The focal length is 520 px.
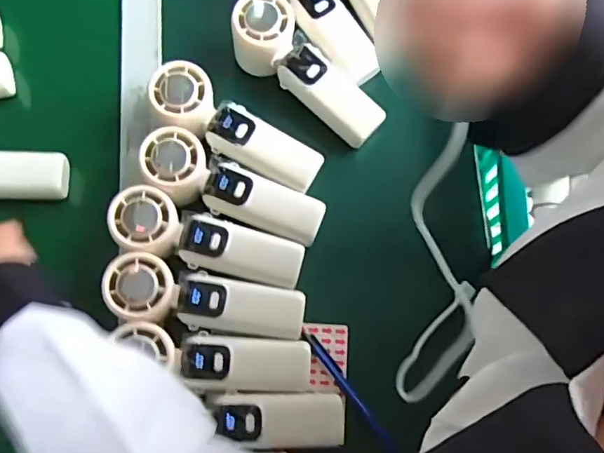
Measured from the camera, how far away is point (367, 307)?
47.2cm

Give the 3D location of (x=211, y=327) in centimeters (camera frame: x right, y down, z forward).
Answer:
(-7.7, 8.6, 42.8)

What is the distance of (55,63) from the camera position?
21.09 inches

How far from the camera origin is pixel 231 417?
39.7 centimetres

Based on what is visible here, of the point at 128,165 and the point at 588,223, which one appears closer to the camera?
the point at 588,223

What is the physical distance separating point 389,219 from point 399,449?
208 millimetres

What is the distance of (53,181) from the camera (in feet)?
1.53

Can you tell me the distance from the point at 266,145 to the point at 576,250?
0.31 metres

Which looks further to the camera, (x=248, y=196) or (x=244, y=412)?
(x=248, y=196)

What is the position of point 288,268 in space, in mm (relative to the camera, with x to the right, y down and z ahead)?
(-12, 37, 448)

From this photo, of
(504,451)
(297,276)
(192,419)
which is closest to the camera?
(504,451)

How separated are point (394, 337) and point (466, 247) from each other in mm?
106

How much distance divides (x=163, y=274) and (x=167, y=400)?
0.15 m

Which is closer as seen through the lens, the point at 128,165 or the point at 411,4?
the point at 411,4

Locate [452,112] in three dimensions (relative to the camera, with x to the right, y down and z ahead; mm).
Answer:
(77, -57, 277)

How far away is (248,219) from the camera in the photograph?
459 millimetres

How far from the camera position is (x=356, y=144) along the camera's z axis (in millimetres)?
497

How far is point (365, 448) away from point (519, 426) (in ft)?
0.86

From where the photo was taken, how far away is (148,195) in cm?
43.2

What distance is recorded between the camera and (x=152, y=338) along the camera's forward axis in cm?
39.9

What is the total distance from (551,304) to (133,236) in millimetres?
320

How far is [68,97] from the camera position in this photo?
1.731ft

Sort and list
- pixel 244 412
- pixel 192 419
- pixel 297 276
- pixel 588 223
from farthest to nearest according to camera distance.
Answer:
pixel 297 276 > pixel 244 412 > pixel 192 419 > pixel 588 223
